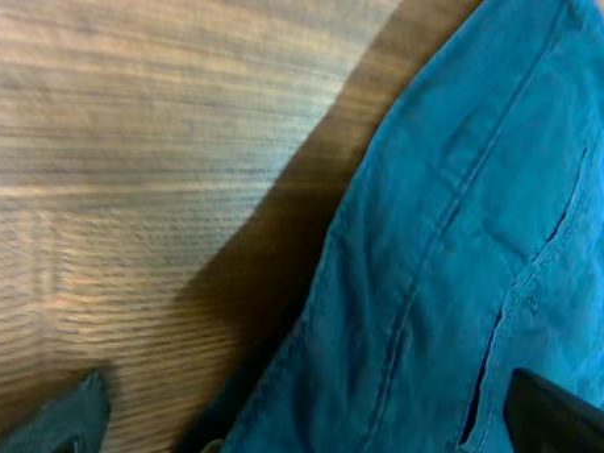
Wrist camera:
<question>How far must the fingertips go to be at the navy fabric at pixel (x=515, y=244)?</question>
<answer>0.139 m</answer>
